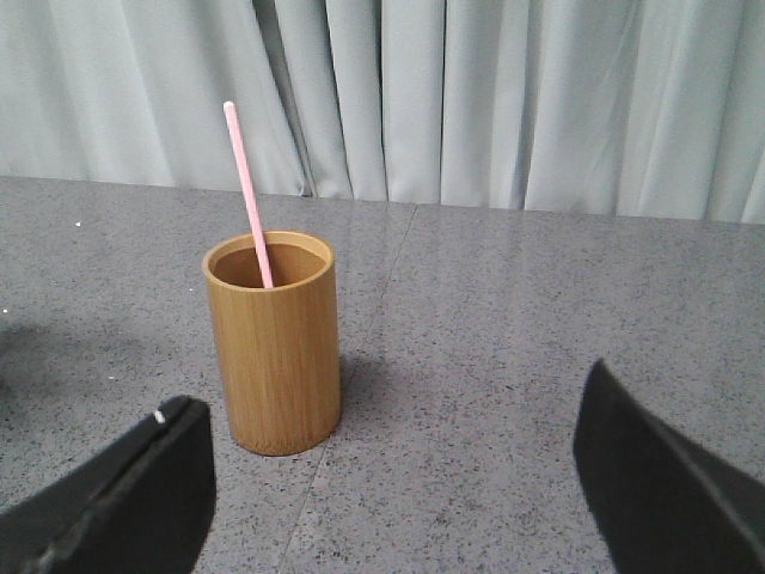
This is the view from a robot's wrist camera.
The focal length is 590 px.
fingertip-to-pale pink chopstick at (264, 272) distance - 0.28 metres
gripper tip distance to the cup at (275, 334) - 0.24 metres
